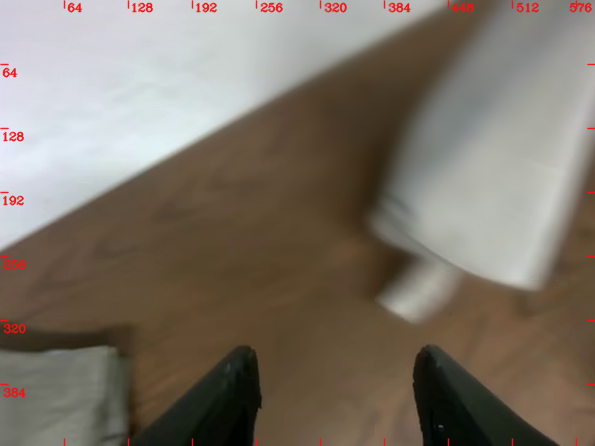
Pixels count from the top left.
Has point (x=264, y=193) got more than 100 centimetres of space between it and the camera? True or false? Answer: False
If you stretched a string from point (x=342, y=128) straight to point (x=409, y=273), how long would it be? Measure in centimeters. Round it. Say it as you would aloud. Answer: Thirty centimetres
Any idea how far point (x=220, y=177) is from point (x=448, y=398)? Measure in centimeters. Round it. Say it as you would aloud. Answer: Sixty-six centimetres
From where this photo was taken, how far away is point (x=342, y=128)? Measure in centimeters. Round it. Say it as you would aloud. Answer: Seventy-two centimetres
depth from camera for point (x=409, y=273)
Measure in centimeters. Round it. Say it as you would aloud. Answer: Fifty-seven centimetres
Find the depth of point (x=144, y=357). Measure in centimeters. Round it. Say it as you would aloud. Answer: Fifty-six centimetres
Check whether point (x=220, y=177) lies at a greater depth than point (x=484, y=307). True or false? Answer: True
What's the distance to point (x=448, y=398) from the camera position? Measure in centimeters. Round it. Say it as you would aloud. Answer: Seven centimetres
